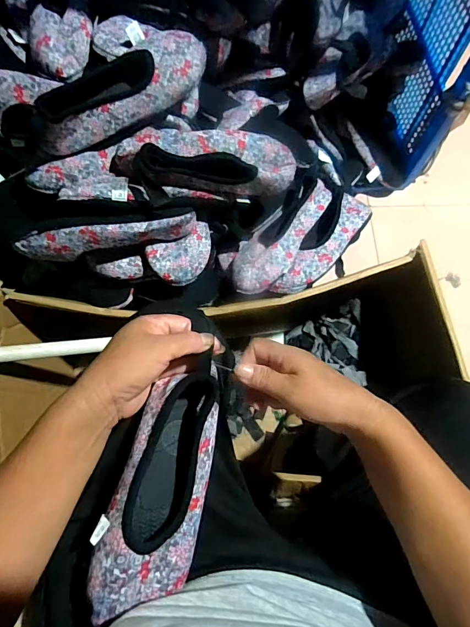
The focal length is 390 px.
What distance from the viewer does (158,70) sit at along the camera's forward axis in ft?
1.705

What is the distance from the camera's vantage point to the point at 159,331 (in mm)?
365

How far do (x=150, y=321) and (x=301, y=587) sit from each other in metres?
0.289

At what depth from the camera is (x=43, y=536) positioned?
12.30 inches

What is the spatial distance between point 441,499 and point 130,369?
27.7 cm

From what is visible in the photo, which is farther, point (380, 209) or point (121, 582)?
point (380, 209)

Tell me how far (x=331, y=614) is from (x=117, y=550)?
20.4cm

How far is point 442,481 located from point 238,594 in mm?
201

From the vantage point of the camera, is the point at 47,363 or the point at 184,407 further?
the point at 47,363

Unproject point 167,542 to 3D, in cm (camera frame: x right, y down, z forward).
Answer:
(-6.1, 20.7, 35.2)

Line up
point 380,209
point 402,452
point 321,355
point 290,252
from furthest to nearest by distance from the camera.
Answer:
point 380,209
point 321,355
point 290,252
point 402,452

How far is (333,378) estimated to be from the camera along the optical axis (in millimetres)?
348

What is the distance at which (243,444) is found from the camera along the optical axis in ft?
2.692

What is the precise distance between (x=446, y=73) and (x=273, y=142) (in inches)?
20.81

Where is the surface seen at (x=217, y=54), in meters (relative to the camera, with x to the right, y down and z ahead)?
(-0.033, -0.494, 0.744)

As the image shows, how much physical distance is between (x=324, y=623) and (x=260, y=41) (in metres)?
0.954

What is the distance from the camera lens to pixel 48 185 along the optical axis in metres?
0.553

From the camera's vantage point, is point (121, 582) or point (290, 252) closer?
point (121, 582)

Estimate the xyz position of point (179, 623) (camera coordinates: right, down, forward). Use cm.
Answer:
(-4.1, 22.7, 28.5)

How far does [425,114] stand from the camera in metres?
0.918

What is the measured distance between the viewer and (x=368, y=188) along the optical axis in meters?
1.014

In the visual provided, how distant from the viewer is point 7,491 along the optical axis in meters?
0.298

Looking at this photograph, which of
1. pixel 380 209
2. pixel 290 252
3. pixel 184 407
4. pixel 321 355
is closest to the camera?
pixel 184 407
